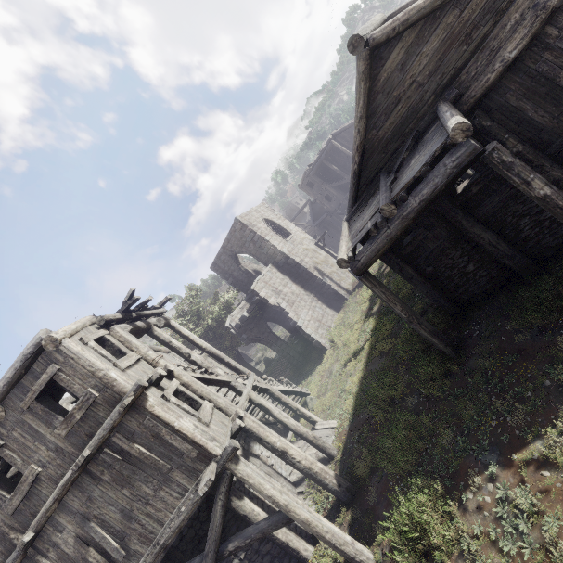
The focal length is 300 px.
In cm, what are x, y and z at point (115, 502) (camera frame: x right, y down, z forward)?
(-421, 559, 758)

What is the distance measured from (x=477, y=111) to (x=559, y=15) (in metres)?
2.04

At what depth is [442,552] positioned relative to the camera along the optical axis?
609 cm

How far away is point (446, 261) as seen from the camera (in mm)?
10160

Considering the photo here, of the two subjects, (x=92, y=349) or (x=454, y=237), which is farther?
(x=454, y=237)

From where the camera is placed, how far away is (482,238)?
8.94 metres

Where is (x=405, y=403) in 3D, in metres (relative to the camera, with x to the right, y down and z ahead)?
(4.28, 4.18, 10.32)

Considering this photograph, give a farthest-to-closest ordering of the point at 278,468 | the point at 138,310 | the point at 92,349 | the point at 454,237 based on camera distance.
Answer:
the point at 278,468, the point at 138,310, the point at 454,237, the point at 92,349

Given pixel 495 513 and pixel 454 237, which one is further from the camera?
pixel 454 237

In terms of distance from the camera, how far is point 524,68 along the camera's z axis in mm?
6889

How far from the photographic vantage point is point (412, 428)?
8689 millimetres

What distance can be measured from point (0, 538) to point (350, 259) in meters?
11.9

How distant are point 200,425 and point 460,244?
962 centimetres

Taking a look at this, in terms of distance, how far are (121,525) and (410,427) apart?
27.5 ft

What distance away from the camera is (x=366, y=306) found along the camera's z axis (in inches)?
811

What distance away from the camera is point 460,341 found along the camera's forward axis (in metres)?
9.84

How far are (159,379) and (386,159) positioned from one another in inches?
378

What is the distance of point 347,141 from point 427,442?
34.6 meters

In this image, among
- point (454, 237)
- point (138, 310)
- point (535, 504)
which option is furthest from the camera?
point (138, 310)

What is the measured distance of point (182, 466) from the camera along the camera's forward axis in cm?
768

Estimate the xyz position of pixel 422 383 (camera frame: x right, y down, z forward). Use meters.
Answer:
(4.57, 3.30, 9.71)

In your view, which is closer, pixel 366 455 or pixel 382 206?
pixel 382 206

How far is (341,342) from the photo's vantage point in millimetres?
20316
